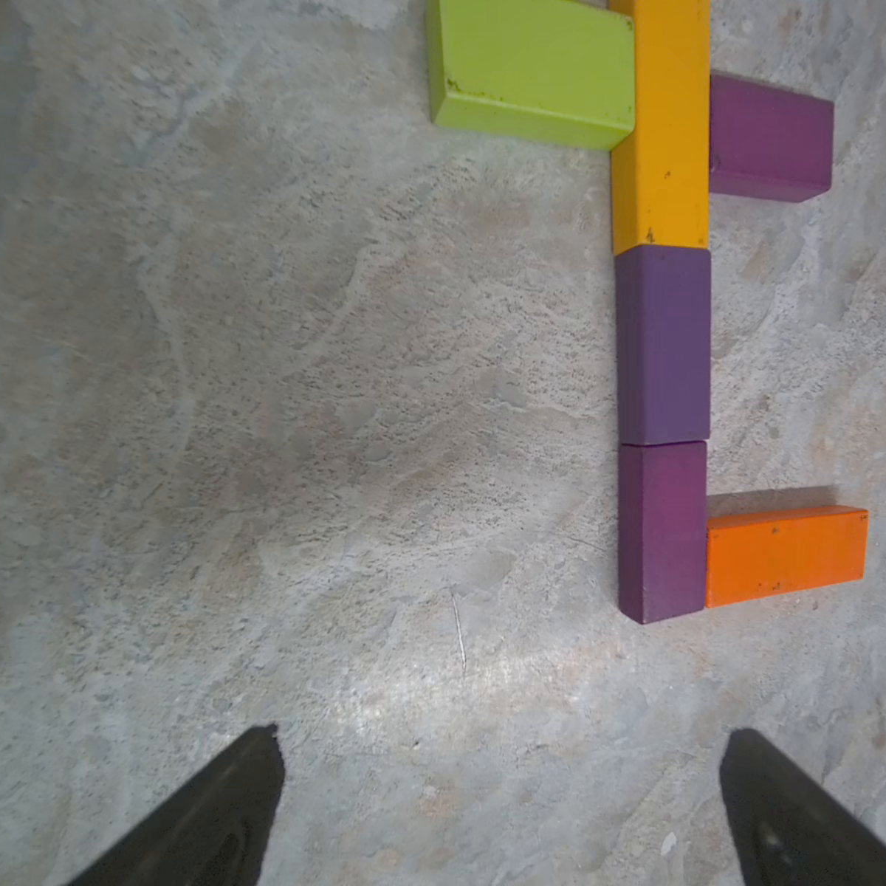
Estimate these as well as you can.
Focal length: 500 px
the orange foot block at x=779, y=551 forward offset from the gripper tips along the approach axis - 9.3 centimeters
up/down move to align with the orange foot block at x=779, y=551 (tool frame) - down: 2.5 centimeters
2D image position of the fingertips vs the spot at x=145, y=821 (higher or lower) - higher
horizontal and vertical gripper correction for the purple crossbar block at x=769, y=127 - right: 8.9 centimeters / up: 10.8 centimeters
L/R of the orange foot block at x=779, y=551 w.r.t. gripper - right
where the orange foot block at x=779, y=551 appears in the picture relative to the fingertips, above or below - above
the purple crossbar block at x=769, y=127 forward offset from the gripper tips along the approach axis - 13.7 centimeters
